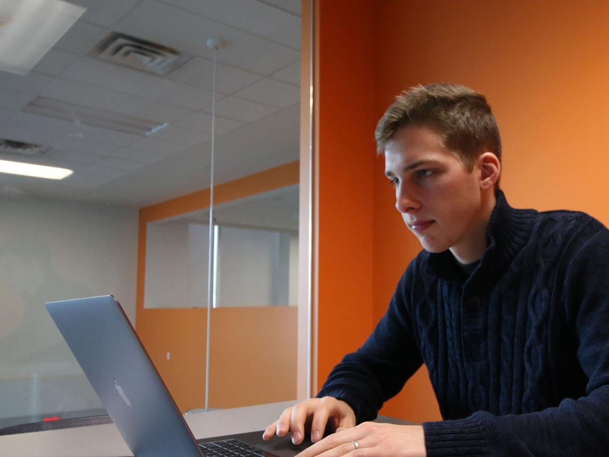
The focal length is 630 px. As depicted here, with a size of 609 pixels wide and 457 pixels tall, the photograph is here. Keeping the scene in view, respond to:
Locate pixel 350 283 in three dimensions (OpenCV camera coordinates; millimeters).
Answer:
(220, 260, 2961)

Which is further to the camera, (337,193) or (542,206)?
(337,193)

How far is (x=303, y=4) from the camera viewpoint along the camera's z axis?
3019 mm

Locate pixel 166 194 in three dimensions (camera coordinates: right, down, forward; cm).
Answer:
(-60, -15, 285)

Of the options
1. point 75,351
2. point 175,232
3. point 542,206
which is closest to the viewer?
point 75,351

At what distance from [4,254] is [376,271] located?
1.56 meters

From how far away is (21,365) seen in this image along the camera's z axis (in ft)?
8.16

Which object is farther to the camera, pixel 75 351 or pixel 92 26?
pixel 92 26

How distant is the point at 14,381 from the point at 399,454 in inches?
83.0

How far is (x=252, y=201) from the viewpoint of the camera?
3050 mm

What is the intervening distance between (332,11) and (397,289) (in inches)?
80.0

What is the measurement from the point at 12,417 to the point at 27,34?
4.68 ft

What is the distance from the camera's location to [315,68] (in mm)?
2991

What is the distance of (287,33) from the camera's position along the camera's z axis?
3026mm

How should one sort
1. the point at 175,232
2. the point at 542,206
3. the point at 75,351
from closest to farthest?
1. the point at 75,351
2. the point at 542,206
3. the point at 175,232

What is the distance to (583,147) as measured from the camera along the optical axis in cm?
215

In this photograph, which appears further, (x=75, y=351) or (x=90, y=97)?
(x=90, y=97)

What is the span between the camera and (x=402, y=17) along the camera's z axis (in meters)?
3.04

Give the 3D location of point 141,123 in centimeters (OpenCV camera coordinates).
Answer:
(-68, -44, 275)

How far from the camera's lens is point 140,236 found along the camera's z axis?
2.78 meters

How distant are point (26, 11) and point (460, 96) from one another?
76.8 inches

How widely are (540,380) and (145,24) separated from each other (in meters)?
2.29

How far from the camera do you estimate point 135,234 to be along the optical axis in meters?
2.77
